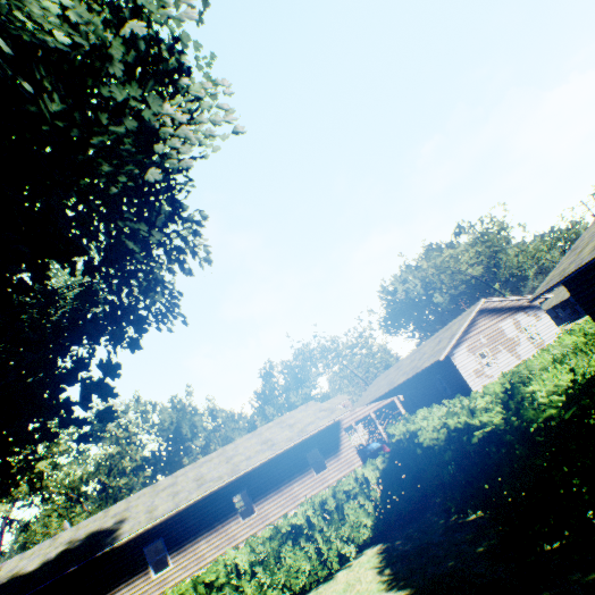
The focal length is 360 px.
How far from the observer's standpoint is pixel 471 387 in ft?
78.4

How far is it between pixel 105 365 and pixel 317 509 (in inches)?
352

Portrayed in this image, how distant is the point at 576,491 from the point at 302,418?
71.2ft

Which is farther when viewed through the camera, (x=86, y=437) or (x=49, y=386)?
(x=86, y=437)

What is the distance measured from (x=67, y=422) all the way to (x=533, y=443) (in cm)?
1305

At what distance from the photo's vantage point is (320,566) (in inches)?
430

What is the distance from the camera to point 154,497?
21.6m

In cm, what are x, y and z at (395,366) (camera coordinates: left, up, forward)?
(-1065, -754, 3851)

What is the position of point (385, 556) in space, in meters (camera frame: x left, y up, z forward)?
(-2.65, -7.82, 10.31)

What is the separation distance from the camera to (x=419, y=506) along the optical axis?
12.9 metres

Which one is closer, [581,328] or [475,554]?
[475,554]

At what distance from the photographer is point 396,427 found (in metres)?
12.5

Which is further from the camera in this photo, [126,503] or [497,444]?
[126,503]

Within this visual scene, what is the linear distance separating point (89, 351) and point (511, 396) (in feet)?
60.7

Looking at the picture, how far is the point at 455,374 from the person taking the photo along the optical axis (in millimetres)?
24747

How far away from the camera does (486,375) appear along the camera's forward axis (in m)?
24.6

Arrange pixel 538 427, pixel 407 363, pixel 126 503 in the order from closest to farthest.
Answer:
1. pixel 538 427
2. pixel 126 503
3. pixel 407 363

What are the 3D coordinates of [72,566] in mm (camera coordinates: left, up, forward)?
(10811, -12944, 16886)

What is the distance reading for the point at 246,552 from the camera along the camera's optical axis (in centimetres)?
1096

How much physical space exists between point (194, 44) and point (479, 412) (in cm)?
1168

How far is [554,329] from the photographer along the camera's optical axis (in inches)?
1089

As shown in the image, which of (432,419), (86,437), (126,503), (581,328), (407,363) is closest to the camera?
(432,419)

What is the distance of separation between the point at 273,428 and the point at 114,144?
21499mm
